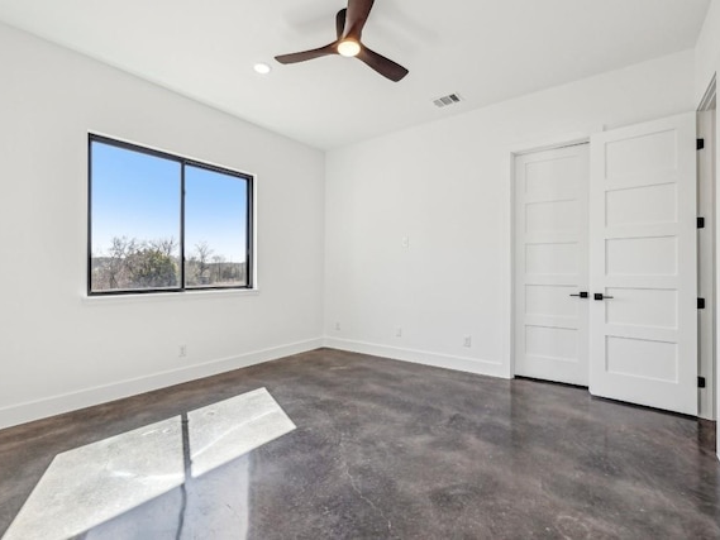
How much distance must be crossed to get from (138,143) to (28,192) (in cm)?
101

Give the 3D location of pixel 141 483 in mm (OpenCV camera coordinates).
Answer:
(-1193, 1163, 1982)

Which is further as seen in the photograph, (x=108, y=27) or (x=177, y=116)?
(x=177, y=116)

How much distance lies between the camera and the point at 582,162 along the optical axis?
3.67 m

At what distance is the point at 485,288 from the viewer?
413cm

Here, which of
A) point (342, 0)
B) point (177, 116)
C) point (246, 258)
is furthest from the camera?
point (246, 258)

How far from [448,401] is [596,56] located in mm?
3217

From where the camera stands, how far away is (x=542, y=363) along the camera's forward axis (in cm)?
388

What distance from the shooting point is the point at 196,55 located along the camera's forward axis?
121 inches

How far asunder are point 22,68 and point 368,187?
11.8ft

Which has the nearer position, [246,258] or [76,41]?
[76,41]

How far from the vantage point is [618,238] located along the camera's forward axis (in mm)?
3278

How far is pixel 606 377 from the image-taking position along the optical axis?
10.9 ft

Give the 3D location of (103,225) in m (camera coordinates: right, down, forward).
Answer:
(-2.32, -0.40, 3.28)

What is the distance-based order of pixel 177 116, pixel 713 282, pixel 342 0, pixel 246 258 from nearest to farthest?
pixel 342 0 → pixel 713 282 → pixel 177 116 → pixel 246 258

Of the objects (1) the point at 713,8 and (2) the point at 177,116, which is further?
(2) the point at 177,116

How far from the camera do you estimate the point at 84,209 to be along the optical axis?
3.08m

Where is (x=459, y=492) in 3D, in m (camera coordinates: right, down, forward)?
(0.52, 1.17, 1.95)

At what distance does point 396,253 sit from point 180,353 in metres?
2.78

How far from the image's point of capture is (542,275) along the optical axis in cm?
388

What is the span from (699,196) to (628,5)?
154 cm

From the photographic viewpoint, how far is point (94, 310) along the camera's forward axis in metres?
3.14

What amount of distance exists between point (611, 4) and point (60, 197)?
4.36 m
